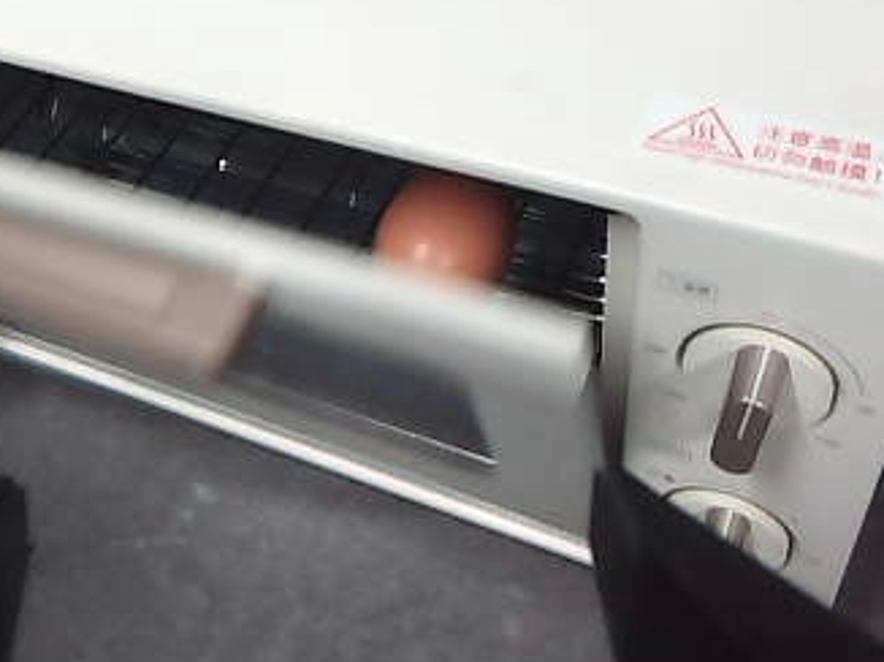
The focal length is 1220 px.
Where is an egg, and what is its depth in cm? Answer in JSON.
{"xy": [443, 223], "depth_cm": 39.0}
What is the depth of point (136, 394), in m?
0.472
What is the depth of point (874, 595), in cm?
41.1
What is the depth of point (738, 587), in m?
0.094
